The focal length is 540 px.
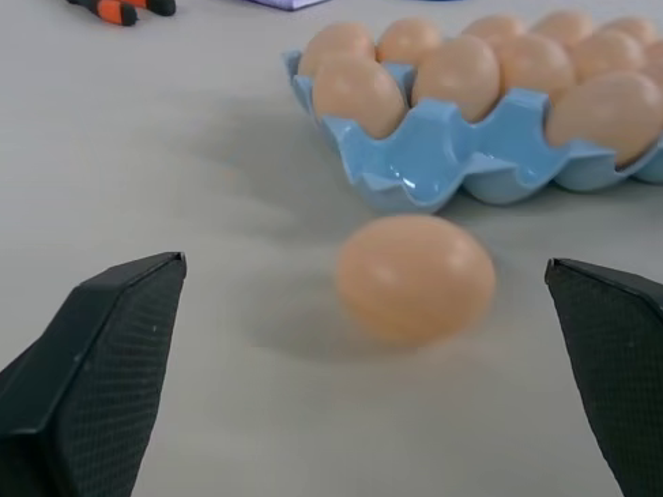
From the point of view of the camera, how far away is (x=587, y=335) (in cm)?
8.8

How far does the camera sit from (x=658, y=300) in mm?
74

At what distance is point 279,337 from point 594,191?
0.177 m

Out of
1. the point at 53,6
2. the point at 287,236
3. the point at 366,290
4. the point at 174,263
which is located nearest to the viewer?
the point at 174,263

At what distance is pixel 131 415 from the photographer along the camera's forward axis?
7.5cm

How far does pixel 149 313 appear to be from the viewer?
3.29 inches

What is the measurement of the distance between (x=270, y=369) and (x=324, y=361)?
0.054ft

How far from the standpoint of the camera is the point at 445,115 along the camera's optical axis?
0.757 ft

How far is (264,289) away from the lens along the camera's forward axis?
18.3 cm

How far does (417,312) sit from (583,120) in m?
0.138

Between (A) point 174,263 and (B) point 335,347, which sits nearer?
(A) point 174,263

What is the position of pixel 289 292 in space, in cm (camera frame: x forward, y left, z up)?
(18.2, 1.4, -1.5)

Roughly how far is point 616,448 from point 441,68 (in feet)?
0.678

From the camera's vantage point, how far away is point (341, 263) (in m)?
0.168

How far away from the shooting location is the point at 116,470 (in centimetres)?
7.1

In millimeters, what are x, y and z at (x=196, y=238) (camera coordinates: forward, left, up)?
(205, 51, 4)

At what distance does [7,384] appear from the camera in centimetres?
6.1

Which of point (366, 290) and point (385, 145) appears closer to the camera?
point (366, 290)

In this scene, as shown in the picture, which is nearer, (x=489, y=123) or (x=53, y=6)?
(x=489, y=123)

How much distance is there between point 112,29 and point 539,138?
32.5 cm

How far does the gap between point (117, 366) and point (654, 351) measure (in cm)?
7.1

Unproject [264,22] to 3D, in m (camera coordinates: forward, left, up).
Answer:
(0.440, 0.055, 0.188)

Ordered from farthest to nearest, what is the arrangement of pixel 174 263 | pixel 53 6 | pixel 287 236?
pixel 53 6 → pixel 287 236 → pixel 174 263
